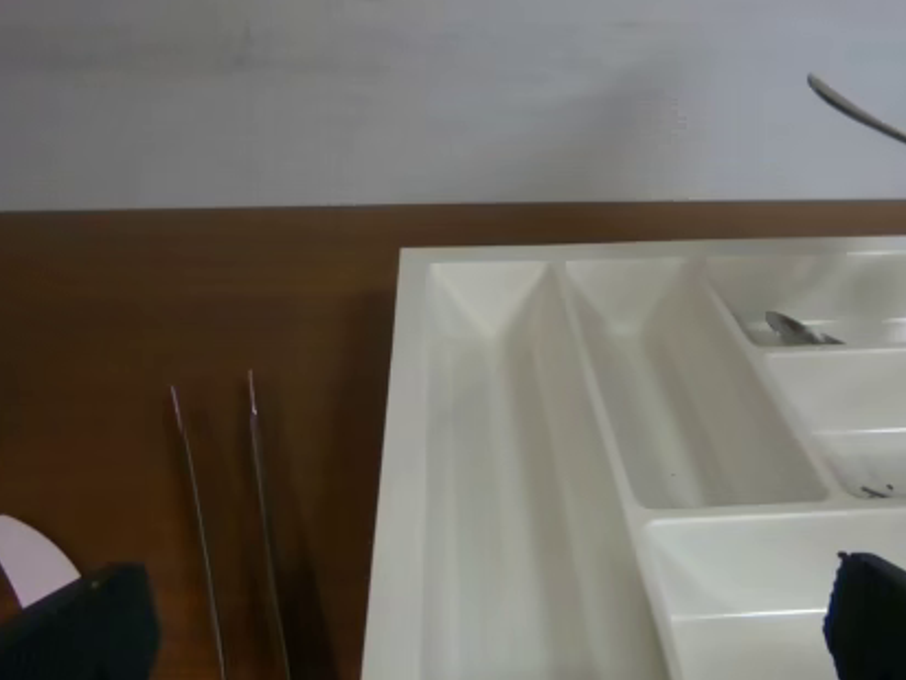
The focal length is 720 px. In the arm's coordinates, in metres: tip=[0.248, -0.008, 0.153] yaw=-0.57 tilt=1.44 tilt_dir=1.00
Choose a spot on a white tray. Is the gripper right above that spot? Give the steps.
White tray: pixel (547, 613)
Where the gripper would land: below the image
Error right in the image ≈ 0.022 m
Error up in the image ≈ 0.115 m
Image right, in the arm's axes = (cos(yaw), sin(yaw)) = (cos(-0.57), sin(-0.57)) = (0.842, -0.540)
Image up, in the arm's axes = (-sin(yaw), cos(yaw)) = (0.540, 0.842)
Move = error right · image right + error up · image up = 0.022 · (0.842, -0.540) + 0.115 · (0.540, 0.842) = (0.081, 0.085) m
Target = tip + move = (0.248, -0.008) + (0.081, 0.085) = (0.329, 0.077) m
Length of the move = √(0.081² + 0.085²) = 0.117 m
Lined up (within 0.02 m)? 0.117 ≥ 0.02, so no
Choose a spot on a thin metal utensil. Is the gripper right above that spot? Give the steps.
Thin metal utensil: pixel (172, 387)
Where the gripper would land: below the image
Error right in the image ≈ -0.180 m
Error up in the image ≈ 0.259 m
Image right, in the arm's axes = (cos(yaw), sin(yaw)) = (cos(-0.57), sin(-0.57)) = (0.842, -0.540)
Image up, in the arm's axes = (-sin(yaw), cos(yaw)) = (0.540, 0.842)
Move = error right · image right + error up · image up = -0.180 · (0.842, -0.540) + 0.259 · (0.540, 0.842) = (-0.012, 0.315) m
Target = tip + move = (0.248, -0.008) + (-0.012, 0.315) = (0.236, 0.307) m
Length of the move = √((-0.012)² + 0.315²) = 0.315 m
Lined up (within 0.02 m)? 0.315 ≥ 0.02, so no
